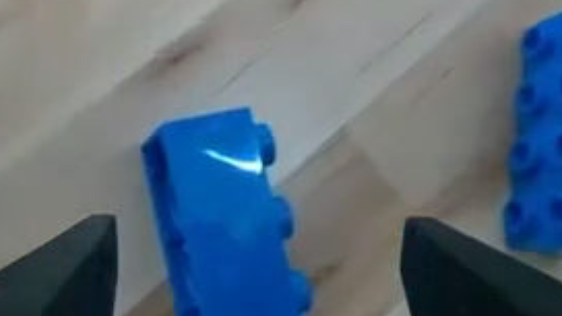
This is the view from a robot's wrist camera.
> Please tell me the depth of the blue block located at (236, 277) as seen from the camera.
around 13.2cm
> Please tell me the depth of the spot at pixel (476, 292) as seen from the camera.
around 8.8cm
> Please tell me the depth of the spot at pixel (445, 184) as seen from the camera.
around 18.5cm
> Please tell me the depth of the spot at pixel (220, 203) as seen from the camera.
around 13.3cm
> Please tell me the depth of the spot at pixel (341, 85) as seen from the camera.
around 17.9cm
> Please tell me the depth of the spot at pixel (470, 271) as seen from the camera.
around 8.9cm
